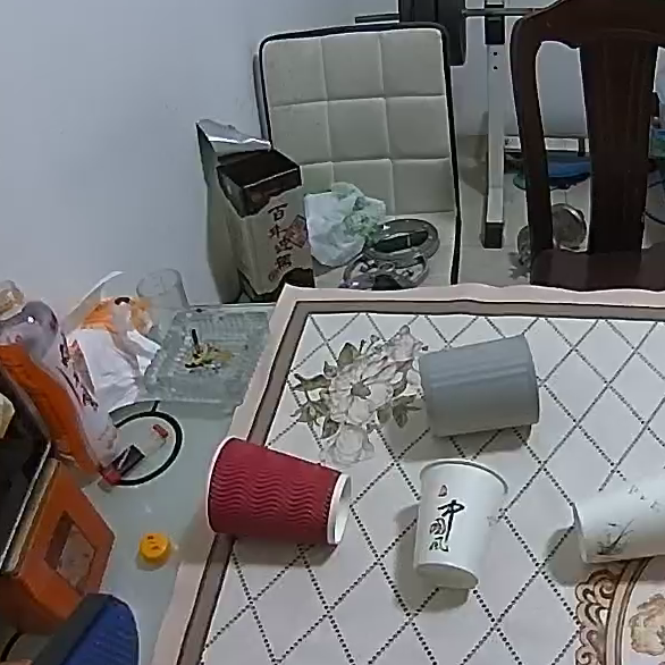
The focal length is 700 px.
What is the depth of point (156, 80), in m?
0.943
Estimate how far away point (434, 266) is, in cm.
135.6
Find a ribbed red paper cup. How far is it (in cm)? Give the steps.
Pixel: (264, 494)
Edges: (209, 483), (349, 503)
Apparent size = sqrt((349 - 209)^2 + (503 - 483)^2) = 141 px
Physical size ≈ 11.5 cm
Distance from the camera = focal length * physical size / apparent size = 700 * 11.5 / 141 = 57.1 cm
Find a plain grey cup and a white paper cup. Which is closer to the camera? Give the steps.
Plain grey cup: pixel (485, 386), depth ≈ 61.0 cm
White paper cup: pixel (460, 494), depth ≈ 53.9 cm
Compare the depths: 53.9 < 61.0
Closer: white paper cup
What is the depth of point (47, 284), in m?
0.740
